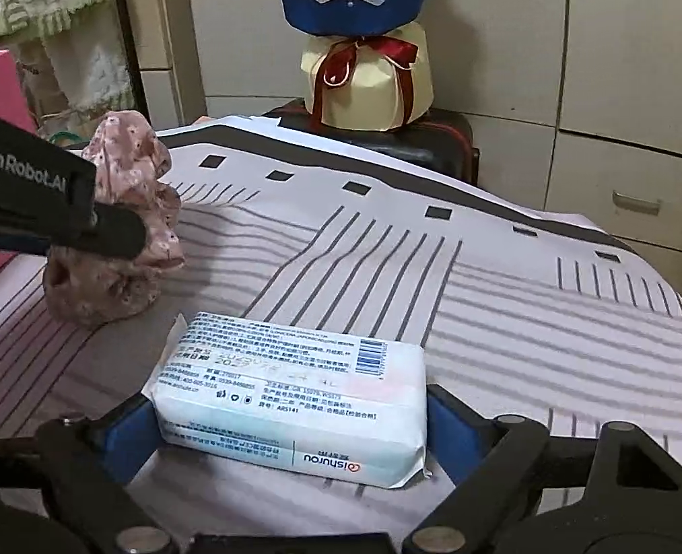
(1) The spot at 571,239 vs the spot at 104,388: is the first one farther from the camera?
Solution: Yes
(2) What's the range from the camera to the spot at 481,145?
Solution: Roughly 86.9 cm
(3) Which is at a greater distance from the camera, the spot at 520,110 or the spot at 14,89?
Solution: The spot at 520,110
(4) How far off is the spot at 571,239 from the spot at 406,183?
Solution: Roughly 11.8 cm
